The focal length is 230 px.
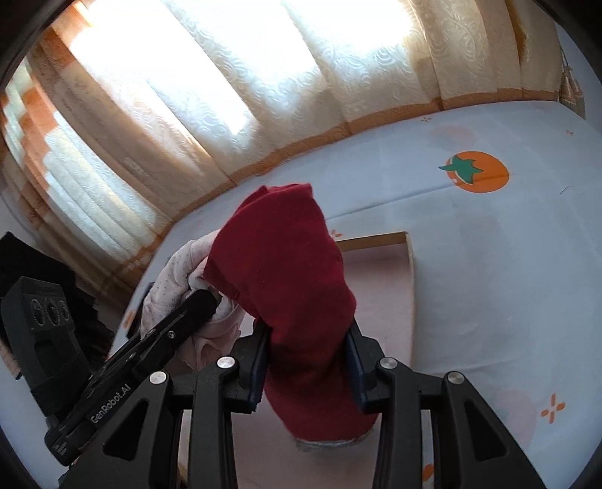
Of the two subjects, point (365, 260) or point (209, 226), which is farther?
point (209, 226)

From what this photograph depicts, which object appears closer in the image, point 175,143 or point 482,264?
point 482,264

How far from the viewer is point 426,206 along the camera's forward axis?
0.197m

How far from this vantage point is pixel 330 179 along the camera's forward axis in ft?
1.029

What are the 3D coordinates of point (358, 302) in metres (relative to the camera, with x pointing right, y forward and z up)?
(0.042, 0.179, -0.034)

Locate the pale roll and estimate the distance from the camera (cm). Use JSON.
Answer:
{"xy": [177, 271], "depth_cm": 13.7}

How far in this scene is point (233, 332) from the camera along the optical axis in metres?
0.151

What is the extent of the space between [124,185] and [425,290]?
772mm

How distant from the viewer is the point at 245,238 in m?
0.102

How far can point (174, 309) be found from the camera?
0.129 m

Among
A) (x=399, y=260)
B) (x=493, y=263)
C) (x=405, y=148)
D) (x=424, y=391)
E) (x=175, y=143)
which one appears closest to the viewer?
(x=424, y=391)

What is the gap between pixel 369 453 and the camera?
104 millimetres

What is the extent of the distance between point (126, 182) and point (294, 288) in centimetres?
70.8

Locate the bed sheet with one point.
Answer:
[508, 245]

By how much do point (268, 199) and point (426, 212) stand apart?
161 mm

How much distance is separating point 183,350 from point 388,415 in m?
0.126

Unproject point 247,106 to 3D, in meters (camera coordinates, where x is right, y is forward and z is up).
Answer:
(-0.096, 0.324, 0.259)

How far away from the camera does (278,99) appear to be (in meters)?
0.311

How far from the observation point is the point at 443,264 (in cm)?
15.7
